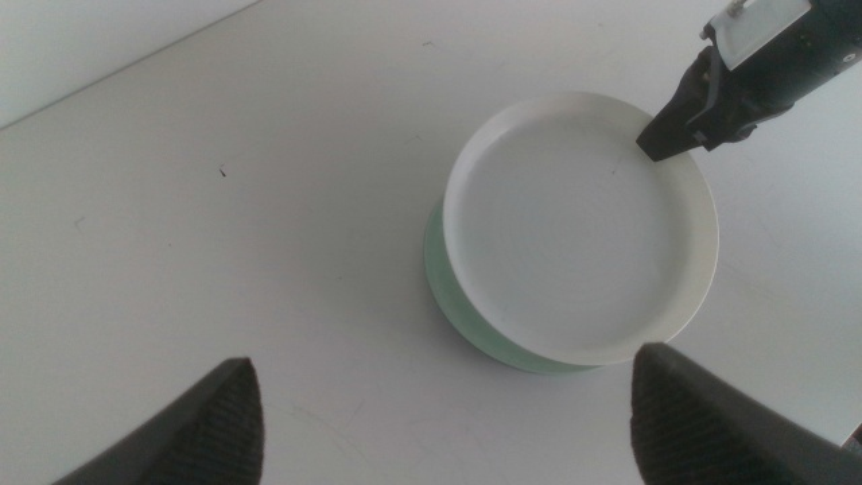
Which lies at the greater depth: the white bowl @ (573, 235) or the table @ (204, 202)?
I'd go with the table.
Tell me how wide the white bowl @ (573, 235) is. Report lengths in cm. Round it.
About 18 centimeters, judging by the image.
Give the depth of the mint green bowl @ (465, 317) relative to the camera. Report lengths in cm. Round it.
The camera is 42 centimeters from the mint green bowl @ (465, 317).
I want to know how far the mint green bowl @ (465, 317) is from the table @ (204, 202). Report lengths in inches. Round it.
The distance is about 9 inches.
